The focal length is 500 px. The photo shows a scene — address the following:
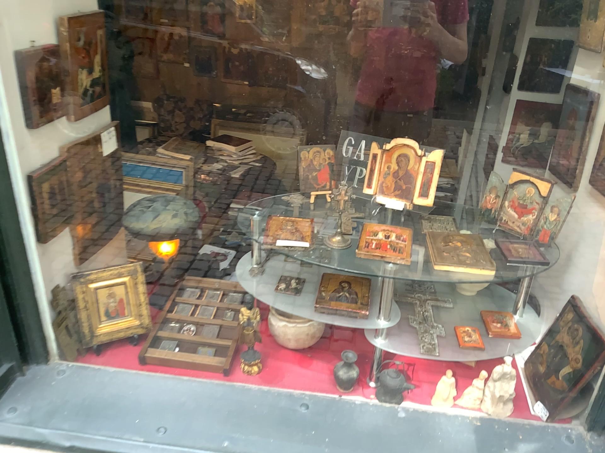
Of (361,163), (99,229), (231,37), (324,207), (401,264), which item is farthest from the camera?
(99,229)

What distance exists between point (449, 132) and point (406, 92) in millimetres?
123

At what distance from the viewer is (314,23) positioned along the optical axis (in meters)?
0.95

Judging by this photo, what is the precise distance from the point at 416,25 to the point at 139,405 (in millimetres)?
1102

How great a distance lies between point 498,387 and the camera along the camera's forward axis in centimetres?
135

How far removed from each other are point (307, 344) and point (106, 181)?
31.6 inches

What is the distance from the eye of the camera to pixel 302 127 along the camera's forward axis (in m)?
1.04

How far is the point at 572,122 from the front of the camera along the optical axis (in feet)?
3.38

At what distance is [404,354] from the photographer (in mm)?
1411

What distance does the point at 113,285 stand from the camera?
1.49 m

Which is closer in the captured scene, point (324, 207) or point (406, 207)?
point (406, 207)

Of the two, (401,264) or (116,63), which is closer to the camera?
(116,63)

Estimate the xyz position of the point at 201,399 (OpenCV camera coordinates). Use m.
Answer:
(-0.25, 0.45, 1.32)

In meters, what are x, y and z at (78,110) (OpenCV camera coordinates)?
(-0.59, -0.31, 1.36)

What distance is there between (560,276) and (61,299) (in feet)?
4.79

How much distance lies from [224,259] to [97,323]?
610mm

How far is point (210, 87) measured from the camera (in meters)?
1.03

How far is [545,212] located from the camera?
1362 millimetres

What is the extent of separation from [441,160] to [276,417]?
2.47ft

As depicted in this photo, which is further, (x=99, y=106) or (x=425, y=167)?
(x=99, y=106)

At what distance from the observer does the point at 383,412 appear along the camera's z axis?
4.27 ft

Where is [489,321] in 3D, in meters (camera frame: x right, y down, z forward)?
(0.54, 0.26, 1.41)

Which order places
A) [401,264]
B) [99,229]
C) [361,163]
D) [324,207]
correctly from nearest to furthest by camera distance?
[361,163]
[401,264]
[324,207]
[99,229]
